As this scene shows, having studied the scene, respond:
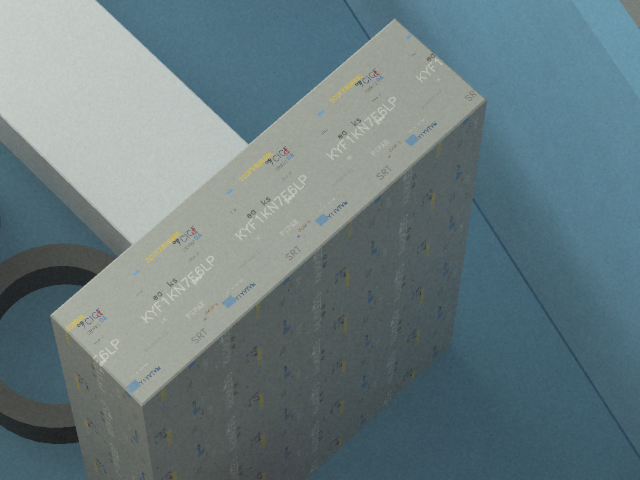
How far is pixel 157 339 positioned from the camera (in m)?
1.010

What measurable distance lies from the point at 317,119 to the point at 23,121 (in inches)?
11.98

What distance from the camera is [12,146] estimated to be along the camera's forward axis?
1.340 metres

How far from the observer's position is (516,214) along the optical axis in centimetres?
145.2

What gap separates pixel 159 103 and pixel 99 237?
0.078 m

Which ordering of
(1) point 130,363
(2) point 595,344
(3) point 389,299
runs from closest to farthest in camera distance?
(1) point 130,363
(3) point 389,299
(2) point 595,344

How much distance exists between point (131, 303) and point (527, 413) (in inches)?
13.21

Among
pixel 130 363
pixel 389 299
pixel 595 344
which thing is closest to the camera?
pixel 130 363

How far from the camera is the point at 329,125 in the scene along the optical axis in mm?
1050

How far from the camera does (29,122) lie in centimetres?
131.4

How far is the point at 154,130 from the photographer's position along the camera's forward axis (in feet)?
4.306

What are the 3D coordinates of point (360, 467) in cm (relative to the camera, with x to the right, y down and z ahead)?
(2.1, 11.5, 127.8)

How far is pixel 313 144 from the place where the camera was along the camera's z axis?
3.434 feet

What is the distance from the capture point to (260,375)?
3.574 ft

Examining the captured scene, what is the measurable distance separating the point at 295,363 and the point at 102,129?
9.77 inches

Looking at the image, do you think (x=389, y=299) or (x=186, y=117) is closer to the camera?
(x=389, y=299)

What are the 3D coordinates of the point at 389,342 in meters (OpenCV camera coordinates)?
(0.033, 0.049, 1.210)

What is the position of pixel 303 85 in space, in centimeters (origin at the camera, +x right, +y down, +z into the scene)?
(-0.9, -8.4, 136.9)

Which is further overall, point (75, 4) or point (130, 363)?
point (75, 4)

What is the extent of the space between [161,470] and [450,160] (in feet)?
0.595

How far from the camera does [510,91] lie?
1358mm

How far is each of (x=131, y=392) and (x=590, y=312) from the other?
46.8 cm
